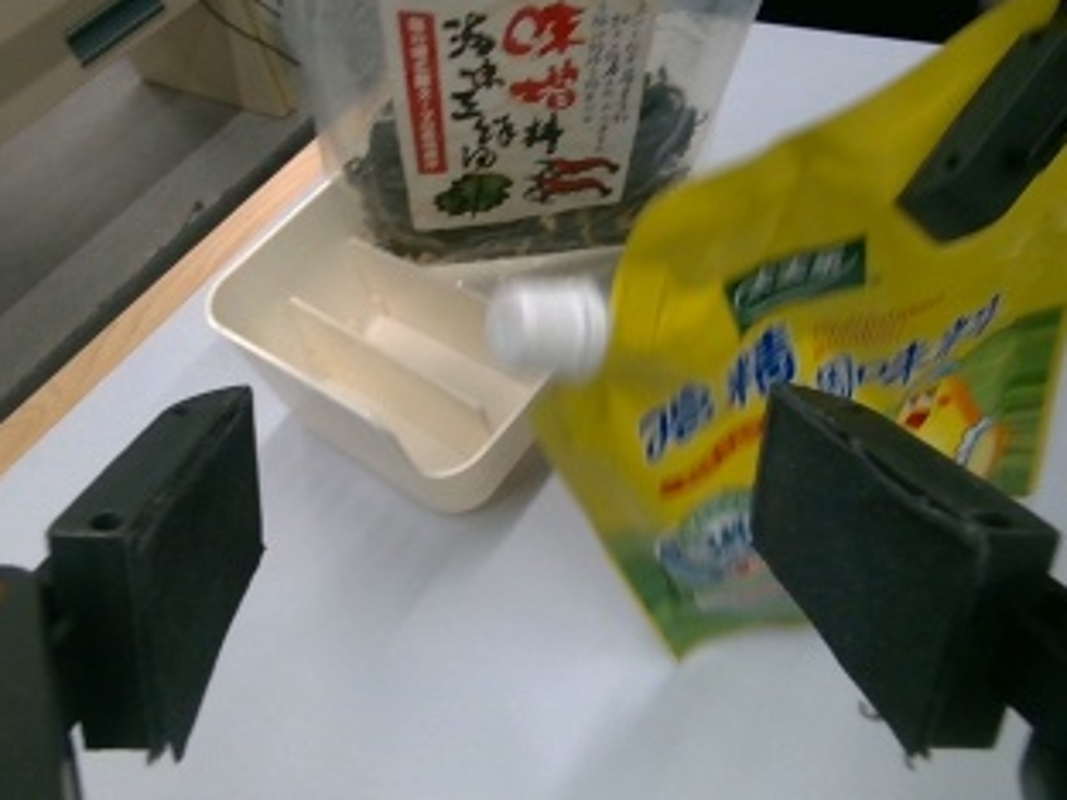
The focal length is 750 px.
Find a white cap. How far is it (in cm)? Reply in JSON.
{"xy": [548, 316], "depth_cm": 15.9}
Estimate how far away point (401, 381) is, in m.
0.339
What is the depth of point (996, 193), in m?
0.153
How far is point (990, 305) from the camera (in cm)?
19.1
